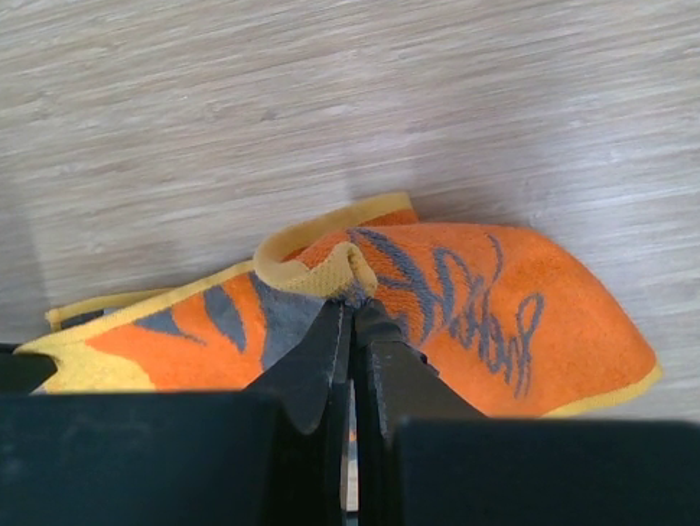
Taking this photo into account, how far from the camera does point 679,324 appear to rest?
0.983 feet

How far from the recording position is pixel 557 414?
0.30 metres

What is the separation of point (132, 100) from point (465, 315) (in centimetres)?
22.7

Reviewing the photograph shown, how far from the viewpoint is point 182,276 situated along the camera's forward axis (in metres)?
0.34

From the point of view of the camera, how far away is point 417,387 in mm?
89

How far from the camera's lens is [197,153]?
0.33 m

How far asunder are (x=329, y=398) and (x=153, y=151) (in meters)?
0.29

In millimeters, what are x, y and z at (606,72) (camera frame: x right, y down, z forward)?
(132, -98, 283)

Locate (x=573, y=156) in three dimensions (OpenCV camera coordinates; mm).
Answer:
(118, -56, 294)

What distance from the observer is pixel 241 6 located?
0.31 m

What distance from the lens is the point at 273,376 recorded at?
0.09m

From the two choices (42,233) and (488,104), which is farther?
(42,233)

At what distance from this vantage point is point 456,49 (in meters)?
0.29

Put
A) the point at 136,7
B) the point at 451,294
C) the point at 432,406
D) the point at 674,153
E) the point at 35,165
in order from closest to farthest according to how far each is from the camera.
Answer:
the point at 432,406 → the point at 451,294 → the point at 674,153 → the point at 136,7 → the point at 35,165

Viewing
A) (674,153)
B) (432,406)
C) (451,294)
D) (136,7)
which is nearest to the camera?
(432,406)

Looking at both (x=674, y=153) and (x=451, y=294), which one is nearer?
(x=451, y=294)

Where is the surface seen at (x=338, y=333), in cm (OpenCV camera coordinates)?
(-0.2, 1.4, 11.7)

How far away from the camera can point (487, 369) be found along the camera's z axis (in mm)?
295

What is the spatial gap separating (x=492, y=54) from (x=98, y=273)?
267mm

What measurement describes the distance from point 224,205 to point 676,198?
0.25 m

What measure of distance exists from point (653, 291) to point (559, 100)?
114 millimetres

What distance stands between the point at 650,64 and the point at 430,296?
0.17 m

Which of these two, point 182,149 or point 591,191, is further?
point 182,149
